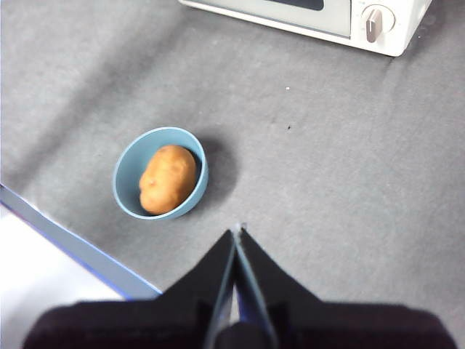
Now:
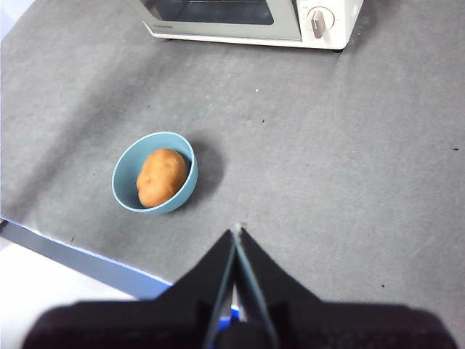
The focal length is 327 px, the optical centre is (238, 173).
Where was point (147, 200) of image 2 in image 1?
[149, 205]
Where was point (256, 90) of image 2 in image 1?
[287, 88]
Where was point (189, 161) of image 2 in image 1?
[200, 163]
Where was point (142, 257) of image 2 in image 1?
[138, 259]
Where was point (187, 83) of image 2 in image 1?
[210, 66]
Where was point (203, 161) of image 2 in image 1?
[216, 163]
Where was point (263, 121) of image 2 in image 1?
[289, 127]
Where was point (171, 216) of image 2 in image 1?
[174, 220]
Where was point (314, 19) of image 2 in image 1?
[370, 20]
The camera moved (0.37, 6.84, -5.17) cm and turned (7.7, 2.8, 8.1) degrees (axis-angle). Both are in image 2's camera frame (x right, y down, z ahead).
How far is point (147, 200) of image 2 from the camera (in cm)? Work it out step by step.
In image 1: (149, 205)
Lens distortion: small
Corrected for the turn = (149, 205) rotated by (-7.7, -2.8, -8.1) degrees = (138, 265)
Shift in y = 265 - 200 = 65 px
Pixels from centre = 265 - 173 = 92 px
Depth = (focal length * move down - pixels from centre * move ahead) / shift = (327 * 6.84 - 92 * (-5.17)) / 65 = (2236.68 - (-475.64)) / 65 = 2712.32 / 65 = 41.7 cm
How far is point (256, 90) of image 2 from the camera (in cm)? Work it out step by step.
In image 1: (287, 88)
Lens distortion: small
Corrected for the turn = (287, 88) rotated by (-7.7, -2.8, -8.1) degrees = (261, 129)
Shift in y = 129 - 90 = 39 px
Pixels from centre = 129 - 173 = -44 px
Depth = (focal length * move down - pixels from centre * move ahead) / shift = (327 * 6.84 - (-44) * (-5.17)) / 39 = (2236.68 - 227.48) / 39 = 2009.2 / 39 = 51.5 cm
